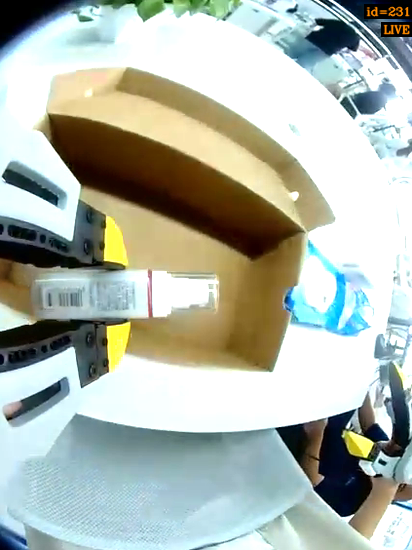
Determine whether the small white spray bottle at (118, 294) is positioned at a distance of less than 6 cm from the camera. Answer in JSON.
{"result": false}
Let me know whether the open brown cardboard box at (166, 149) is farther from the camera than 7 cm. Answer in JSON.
{"result": true}
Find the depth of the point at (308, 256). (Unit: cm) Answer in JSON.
{"result_cm": 27.3}
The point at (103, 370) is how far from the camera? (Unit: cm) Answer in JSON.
{"result_cm": 7.7}
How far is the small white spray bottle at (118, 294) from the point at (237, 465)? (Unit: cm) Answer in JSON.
{"result_cm": 32.9}
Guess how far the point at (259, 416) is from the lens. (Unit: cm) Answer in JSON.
{"result_cm": 28.0}
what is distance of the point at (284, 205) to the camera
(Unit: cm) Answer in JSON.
{"result_cm": 20.1}
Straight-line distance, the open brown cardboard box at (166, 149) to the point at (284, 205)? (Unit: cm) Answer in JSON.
{"result_cm": 13.2}
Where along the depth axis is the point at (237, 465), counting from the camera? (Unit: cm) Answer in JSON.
{"result_cm": 22.0}
